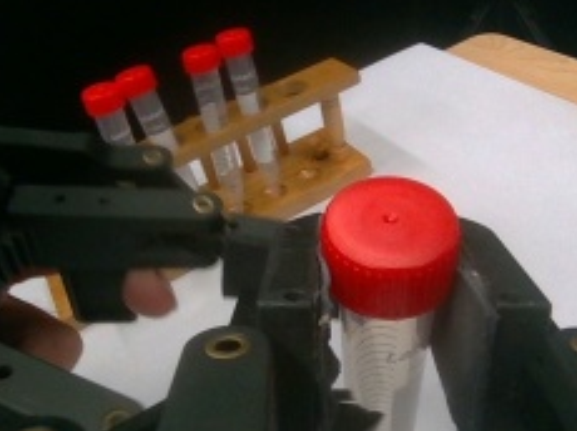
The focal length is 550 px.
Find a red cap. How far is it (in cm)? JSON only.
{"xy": [390, 221], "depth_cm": 7.1}
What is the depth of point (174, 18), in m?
1.019
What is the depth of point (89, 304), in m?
0.159
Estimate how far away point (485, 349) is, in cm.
6.8
